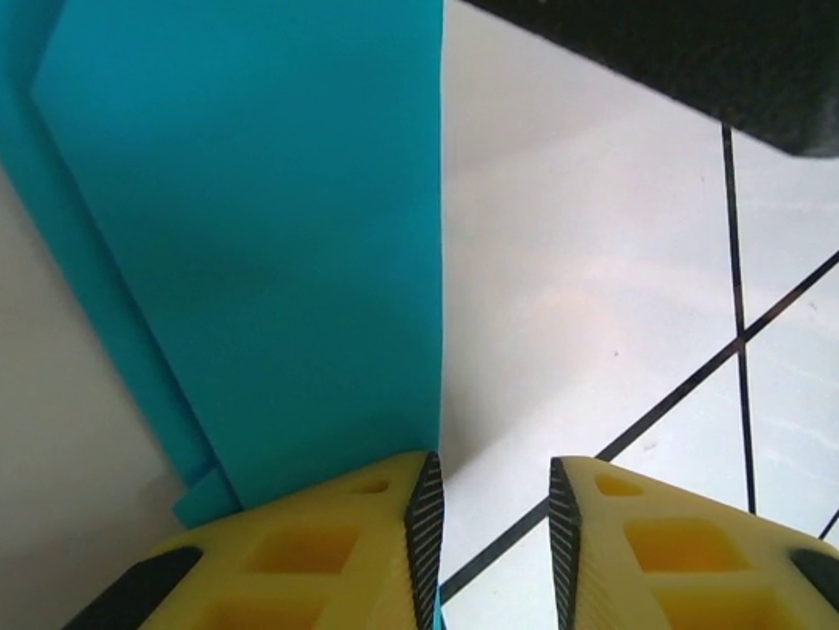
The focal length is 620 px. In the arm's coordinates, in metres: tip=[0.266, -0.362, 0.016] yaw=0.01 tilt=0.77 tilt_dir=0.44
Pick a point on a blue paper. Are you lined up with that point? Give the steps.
Blue paper: at (236, 91)
Spot straight below the gripper: (458, 463)
Error right in the picture ≈ -0.032 m
Error up in the picture ≈ 0.056 m
Picture right, in the arm's axes = (cos(yaw), sin(yaw)) = (cos(0.01), sin(0.01)) = (1.000, 0.010)
Picture up, in the arm's axes = (-sin(yaw), cos(yaw)) = (-0.010, 1.000)
Move = error right × picture right + error up × picture up = -0.032 × (1.000, 0.010) + 0.056 × (-0.010, 1.000) = (-0.033, 0.056) m
Target = tip + move = (0.266, -0.362) + (-0.033, 0.056) = (0.233, -0.306) m
Distance to move = √((-0.033)² + 0.056²) = 0.065 m
Lined up (within 0.02 m)? 0.065 ≥ 0.02, so no
